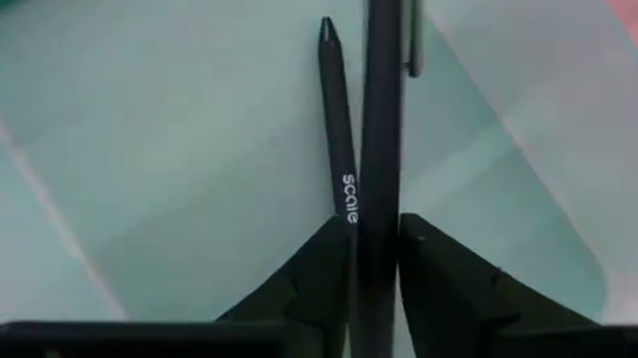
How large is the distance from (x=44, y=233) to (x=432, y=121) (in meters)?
0.15

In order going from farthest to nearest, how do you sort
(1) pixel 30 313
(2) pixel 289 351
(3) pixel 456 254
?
1. (1) pixel 30 313
2. (3) pixel 456 254
3. (2) pixel 289 351

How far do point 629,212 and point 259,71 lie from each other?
169 millimetres

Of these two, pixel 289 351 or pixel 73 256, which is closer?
pixel 289 351

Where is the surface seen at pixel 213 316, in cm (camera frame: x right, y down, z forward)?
(-3.8, 5.0, 16.1)

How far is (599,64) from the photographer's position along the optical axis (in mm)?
192

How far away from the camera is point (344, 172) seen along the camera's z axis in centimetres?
16.1

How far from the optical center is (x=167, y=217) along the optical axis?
0.531 feet

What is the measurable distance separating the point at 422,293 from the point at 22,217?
0.15m

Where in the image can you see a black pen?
(380, 72)

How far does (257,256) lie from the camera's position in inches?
6.49

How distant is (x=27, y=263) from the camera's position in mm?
154

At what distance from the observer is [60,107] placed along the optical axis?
0.16 metres

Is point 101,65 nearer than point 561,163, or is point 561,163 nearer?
point 101,65

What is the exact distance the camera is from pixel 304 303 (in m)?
0.06

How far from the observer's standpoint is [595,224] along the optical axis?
18.7cm

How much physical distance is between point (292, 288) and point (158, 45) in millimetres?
131

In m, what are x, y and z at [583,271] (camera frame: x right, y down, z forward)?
(0.111, 0.039, 0.184)

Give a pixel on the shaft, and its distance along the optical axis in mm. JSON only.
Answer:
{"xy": [376, 204], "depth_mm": 98}
